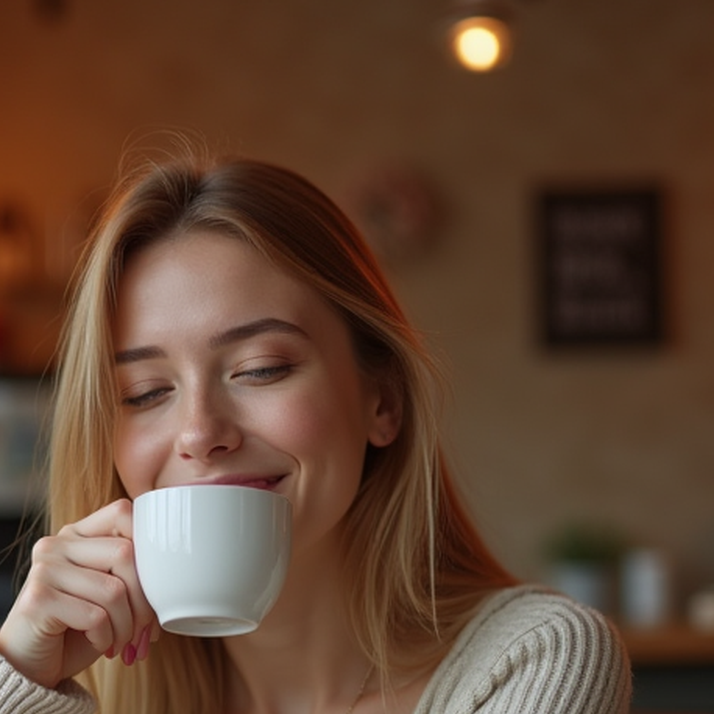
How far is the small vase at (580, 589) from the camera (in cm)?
572.7
